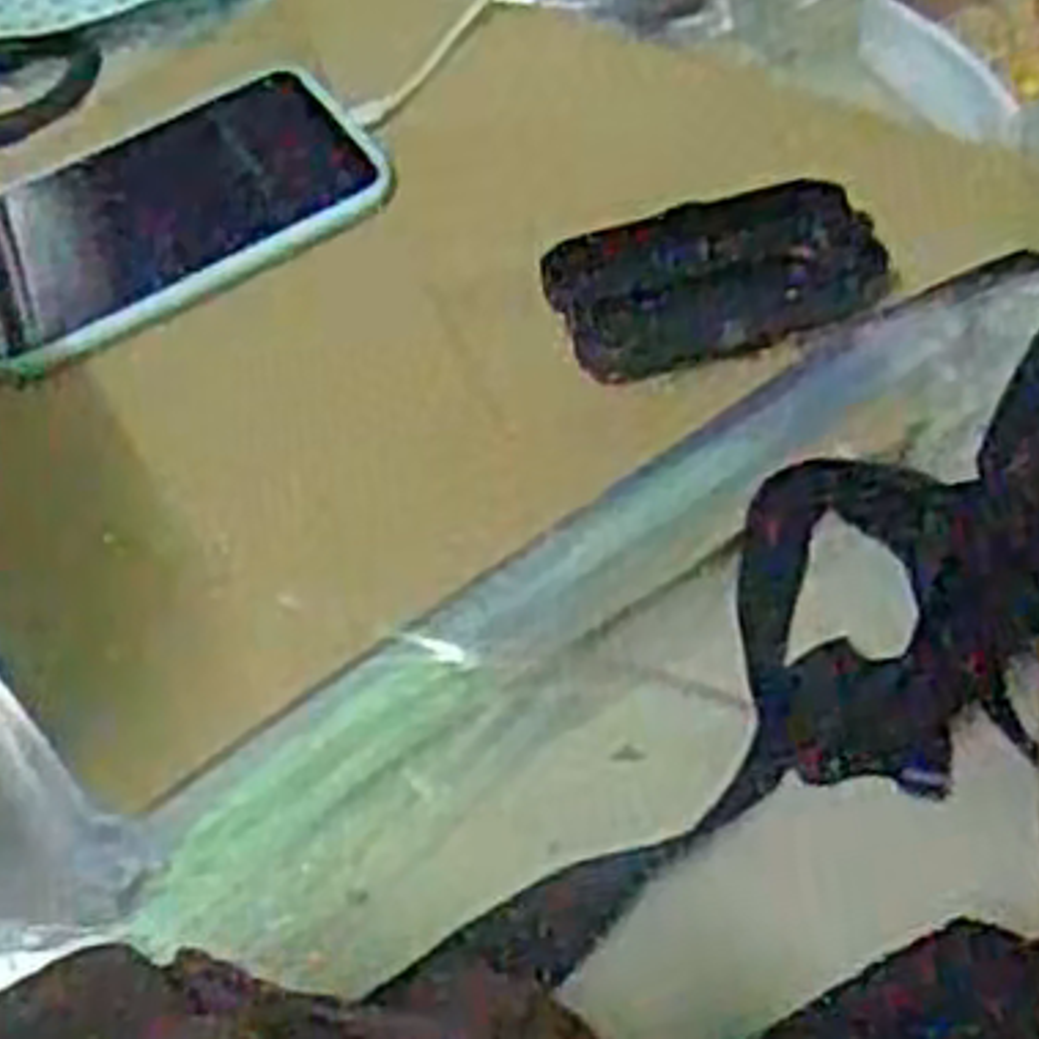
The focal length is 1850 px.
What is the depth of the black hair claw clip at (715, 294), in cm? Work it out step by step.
Opposite edges: (550, 308), (873, 228)
True size ≈ 11.5 cm
Size in pixels = √((873 − 550)² + (308 − 228)²) = 333 px
Depth = focal length × true size ÷ size in pixels = 1850 × 11.5 ÷ 333 = 63.9 cm
